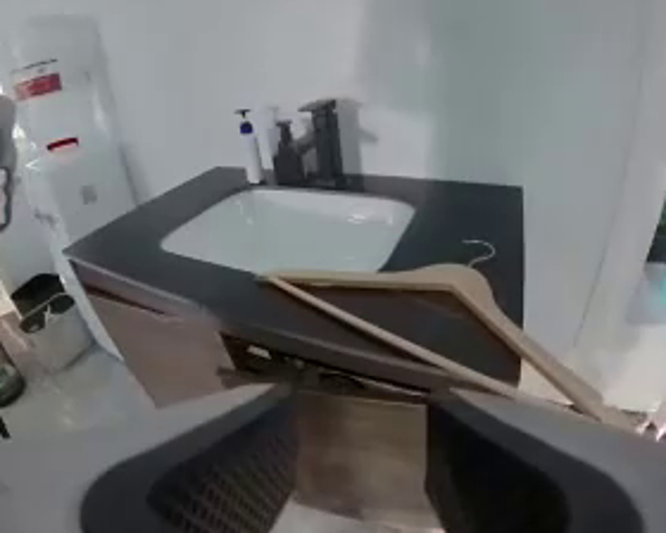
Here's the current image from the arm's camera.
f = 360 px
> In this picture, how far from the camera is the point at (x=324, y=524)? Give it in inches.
~32.3 in
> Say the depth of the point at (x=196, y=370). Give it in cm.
~60.6 cm
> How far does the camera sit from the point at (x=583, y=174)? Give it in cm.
~58.1 cm
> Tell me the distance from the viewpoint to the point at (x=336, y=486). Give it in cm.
~65.4 cm
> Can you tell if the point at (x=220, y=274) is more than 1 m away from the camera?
no
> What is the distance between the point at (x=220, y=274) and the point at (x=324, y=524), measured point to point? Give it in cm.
~70.9 cm
